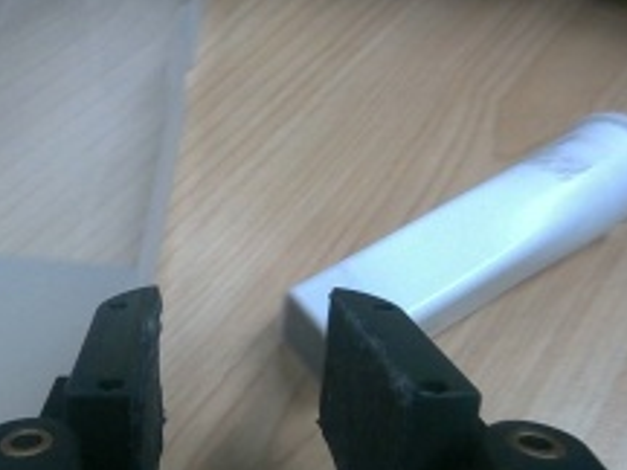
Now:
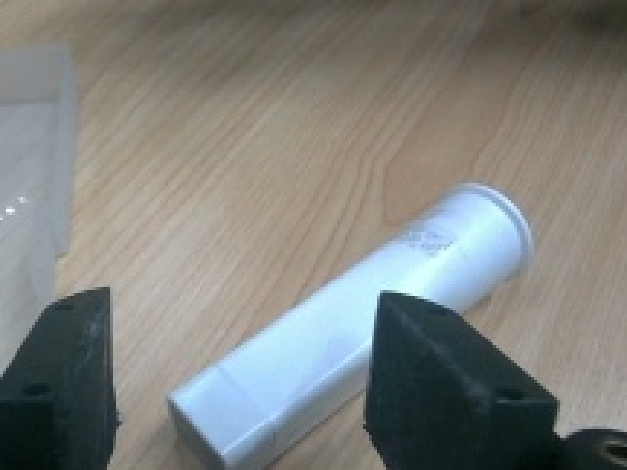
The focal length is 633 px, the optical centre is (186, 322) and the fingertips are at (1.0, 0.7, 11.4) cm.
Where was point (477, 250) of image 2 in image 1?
[607, 182]
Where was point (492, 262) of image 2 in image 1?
[622, 195]
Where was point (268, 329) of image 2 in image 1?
[372, 247]
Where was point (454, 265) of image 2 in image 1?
[583, 195]
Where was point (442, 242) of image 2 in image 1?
[577, 167]
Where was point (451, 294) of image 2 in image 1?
[576, 223]
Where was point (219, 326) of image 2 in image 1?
[325, 237]
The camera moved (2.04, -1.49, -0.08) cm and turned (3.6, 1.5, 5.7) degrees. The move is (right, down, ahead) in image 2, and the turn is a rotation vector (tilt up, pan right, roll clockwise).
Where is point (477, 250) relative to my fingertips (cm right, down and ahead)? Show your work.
In image 1: (607, 182)
Lens distortion: small
Without the rotation = (607, 182) rotated by (-3.6, -1.5, -5.7) degrees = (565, 186)
Shift in x = 565 - 477 = 88 px
Pixels from centre = 565 - 186 = 379 px
Depth = (focal length · move right - pixels from centre · move ahead) / shift = (633 · 2.04 - 379 · (-0.08)) / 88 = (1291.32 - (-30.32)) / 88 = 1321.64 / 88 = 15.0 cm
Right of the camera = (x - centre x) · depth / focal length = (477 - 186) · 15.0 / 633 = 6.9 cm
Down from the camera = (y - centre y) · depth / focal length = (250 - 322) · 15.0 / 633 = -1.7 cm
Offset = (right, down, depth) - fingertips = (6.9, -1.7, 15.0) - (1.0, 0.7, 11.4) = (5.9, -2.4, 3.6) cm
Between the fingers? no
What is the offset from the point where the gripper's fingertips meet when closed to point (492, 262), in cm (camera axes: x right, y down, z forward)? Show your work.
In image 1: (622, 195)
Lens distortion: small
Without the rotation = (622, 195) rotated by (-3.6, -1.5, -5.7) degrees = (581, 197)
Shift in x = 581 - 492 = 89 px
Pixels from centre = 581 - 186 = 395 px
Depth = (focal length · move right - pixels from centre · move ahead) / shift = (633 · 2.04 - 395 · (-0.08)) / 89 = (1291.32 - (-31.6)) / 89 = 1322.92 / 89 = 14.9 cm
Right of the camera = (x - centre x) · depth / focal length = (492 - 186) · 14.9 / 633 = 7.2 cm
Down from the camera = (y - centre y) · depth / focal length = (262 - 322) · 14.9 / 633 = -1.4 cm
Offset = (right, down, depth) - fingertips = (7.2, -1.4, 14.9) - (1.0, 0.7, 11.4) = (6.2, -2.1, 3.5) cm
Between the fingers? no
